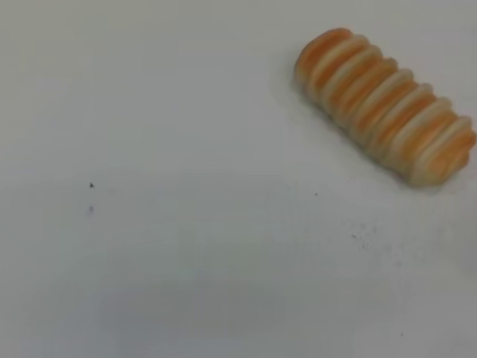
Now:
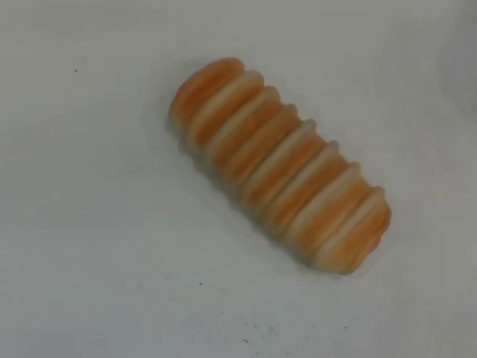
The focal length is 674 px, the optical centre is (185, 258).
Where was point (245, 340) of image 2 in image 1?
[355, 234]
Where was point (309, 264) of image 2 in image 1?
[408, 179]
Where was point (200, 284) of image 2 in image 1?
[317, 194]
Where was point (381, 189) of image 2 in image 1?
[469, 118]
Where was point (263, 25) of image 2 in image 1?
[368, 23]
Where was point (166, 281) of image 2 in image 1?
[289, 191]
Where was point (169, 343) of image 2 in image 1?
[292, 233]
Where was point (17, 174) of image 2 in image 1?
[176, 119]
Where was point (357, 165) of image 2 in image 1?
[447, 99]
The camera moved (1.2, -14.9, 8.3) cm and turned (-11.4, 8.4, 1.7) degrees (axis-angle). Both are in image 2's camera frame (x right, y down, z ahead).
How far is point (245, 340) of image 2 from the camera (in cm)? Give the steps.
Same point in image 1: (355, 234)
Lens distortion: small
Without the rotation = (355, 234) rotated by (11.4, -8.4, -1.7) degrees = (253, 95)
Parallax in y = 95 - 340 = -245 px
Pixels from centre = 95 - 258 = -163 px
Depth = (focal length * move down - pixels from centre * move ahead) / parallax = (674 * (-14.9) - (-163) * 8.3) / (-245) = (-10042.6 - (-1352.9)) / (-245) = -8689.7 / (-245) = 35.5 cm
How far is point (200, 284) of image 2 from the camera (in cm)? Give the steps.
Same point in image 1: (317, 194)
Lens distortion: small
Without the rotation = (317, 194) rotated by (11.4, -8.4, -1.7) degrees = (215, 54)
Parallax in y = 54 - 284 = -230 px
Pixels from centre = 54 - 258 = -204 px
Depth = (focal length * move down - pixels from centre * move ahead) / parallax = (674 * (-14.9) - (-204) * 8.3) / (-230) = (-10042.6 - (-1693.2)) / (-230) = -8349.4 / (-230) = 36.3 cm
